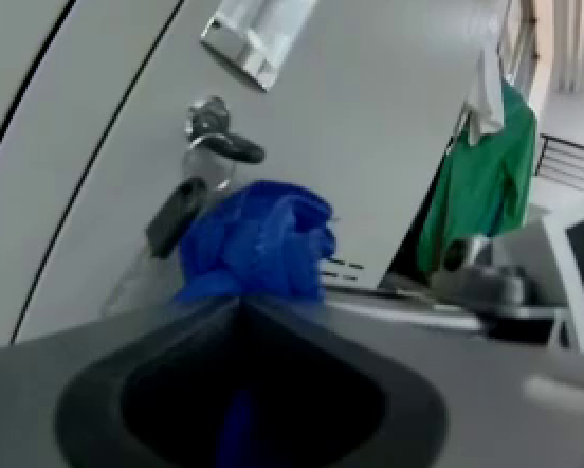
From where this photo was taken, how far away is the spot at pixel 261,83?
The spot at pixel 261,83 sits about 5.0 inches away.

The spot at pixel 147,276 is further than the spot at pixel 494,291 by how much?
The spot at pixel 147,276 is farther by 0.9 inches.

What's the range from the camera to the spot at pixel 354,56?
I'd say 6.3 inches.

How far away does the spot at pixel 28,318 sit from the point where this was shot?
Roughly 4.2 inches.

